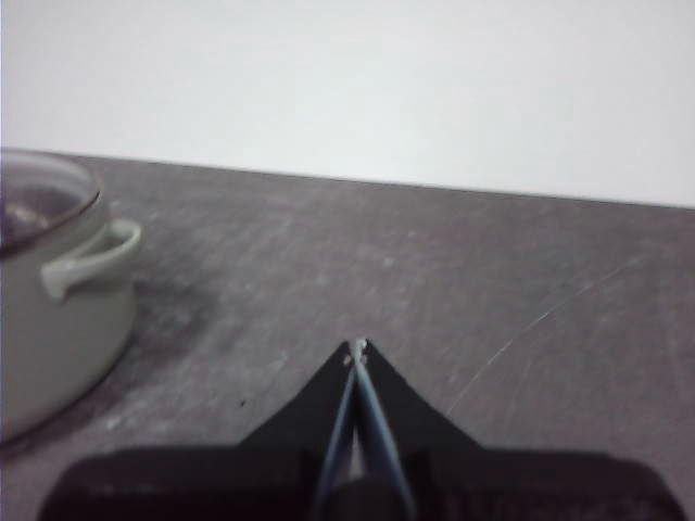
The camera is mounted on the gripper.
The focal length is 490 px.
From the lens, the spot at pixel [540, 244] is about 24 inches away.
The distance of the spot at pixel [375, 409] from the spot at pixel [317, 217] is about 23 inches.
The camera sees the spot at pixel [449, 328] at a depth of 18 inches.
